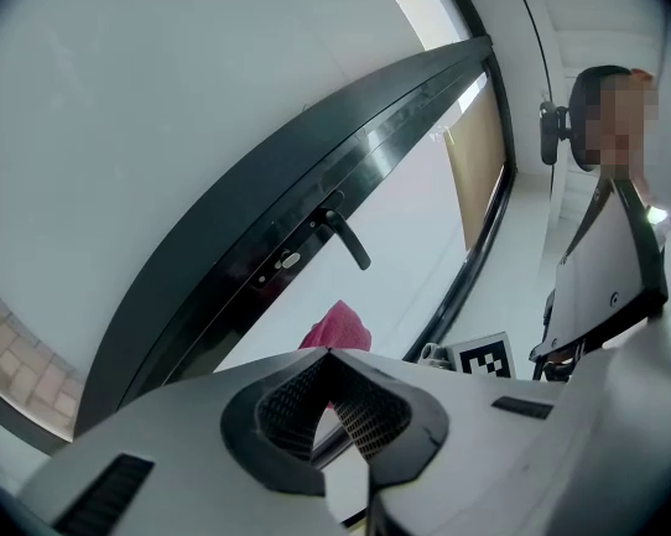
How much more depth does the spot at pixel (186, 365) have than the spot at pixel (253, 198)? roughly 3.0 cm
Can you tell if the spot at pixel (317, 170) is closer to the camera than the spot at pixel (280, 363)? nope
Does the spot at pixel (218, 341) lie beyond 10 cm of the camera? yep
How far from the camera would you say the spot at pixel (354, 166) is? roughly 25.6 cm
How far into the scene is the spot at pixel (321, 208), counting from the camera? roughly 25.3 cm
